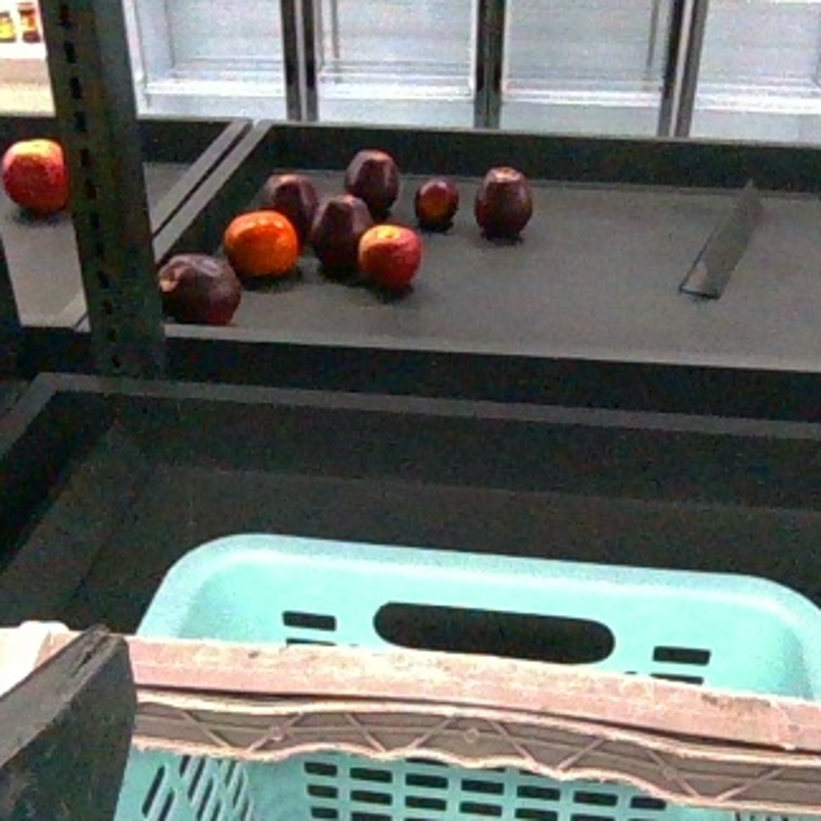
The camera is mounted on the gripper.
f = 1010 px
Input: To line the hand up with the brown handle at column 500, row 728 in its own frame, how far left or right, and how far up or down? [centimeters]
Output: It's 0.4 cm right and 10.2 cm down in the gripper's frame.
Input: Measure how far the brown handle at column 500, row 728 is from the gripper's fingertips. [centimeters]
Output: Close to 13.6 cm.
